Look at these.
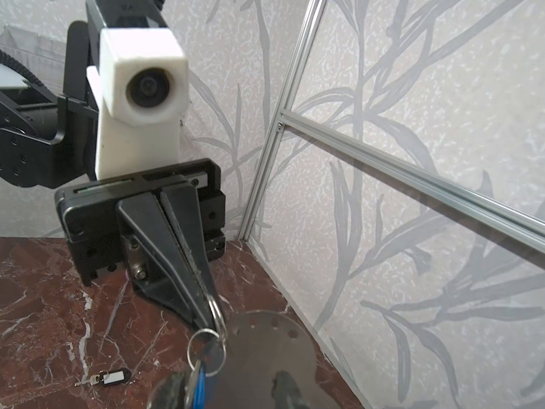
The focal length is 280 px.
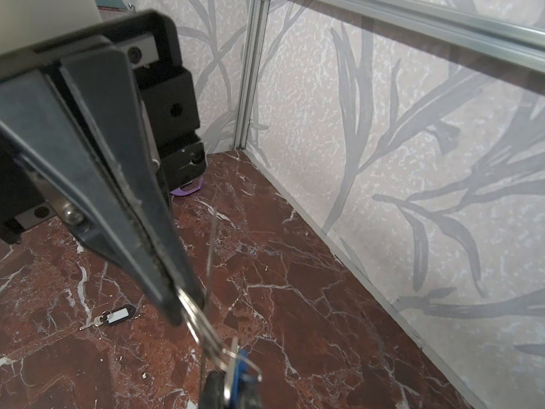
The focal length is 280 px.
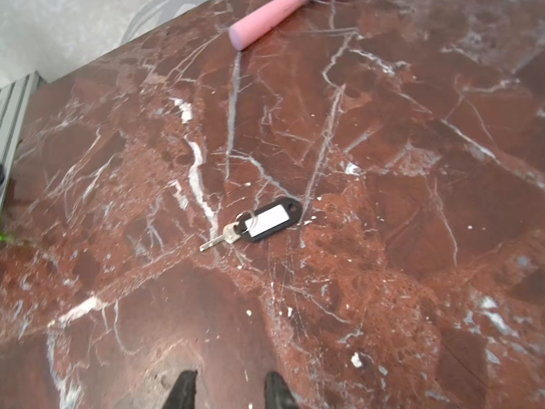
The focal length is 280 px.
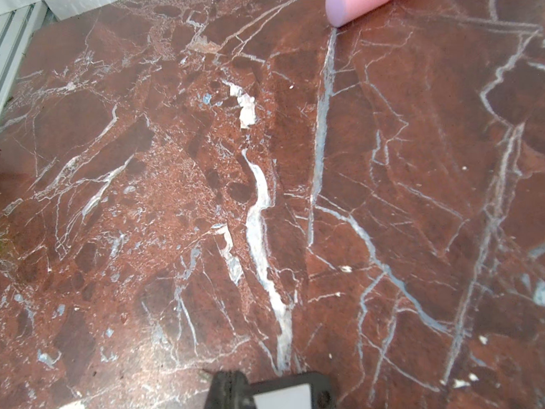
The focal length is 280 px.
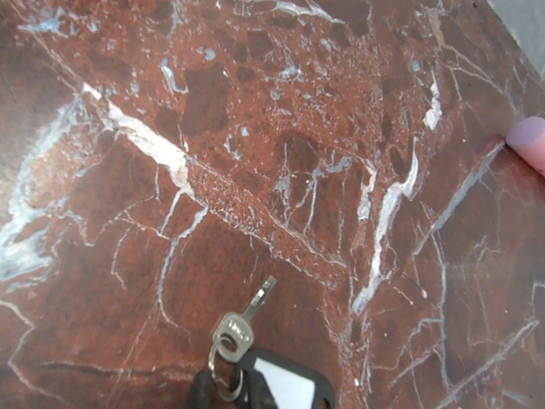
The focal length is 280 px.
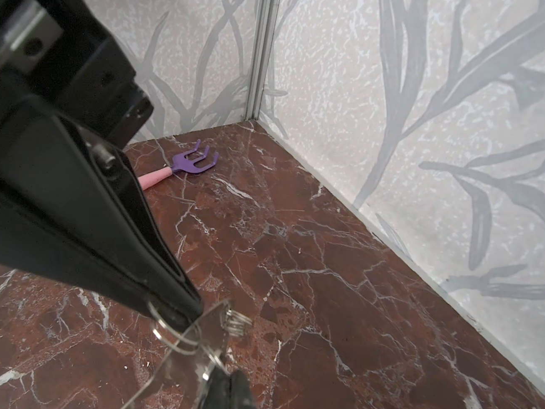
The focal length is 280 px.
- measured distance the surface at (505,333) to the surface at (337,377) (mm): 283
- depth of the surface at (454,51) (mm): 450
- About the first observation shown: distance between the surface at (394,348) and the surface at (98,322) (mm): 558
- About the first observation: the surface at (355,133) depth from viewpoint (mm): 672
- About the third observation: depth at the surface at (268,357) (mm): 164
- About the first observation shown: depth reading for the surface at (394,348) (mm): 561
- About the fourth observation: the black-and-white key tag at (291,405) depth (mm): 111
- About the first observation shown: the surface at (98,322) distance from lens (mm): 469
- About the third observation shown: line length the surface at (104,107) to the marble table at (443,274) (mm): 387
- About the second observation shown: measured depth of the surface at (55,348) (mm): 342
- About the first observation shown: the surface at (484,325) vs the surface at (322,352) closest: surface at (484,325)
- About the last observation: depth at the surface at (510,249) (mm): 451
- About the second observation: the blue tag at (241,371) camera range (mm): 85
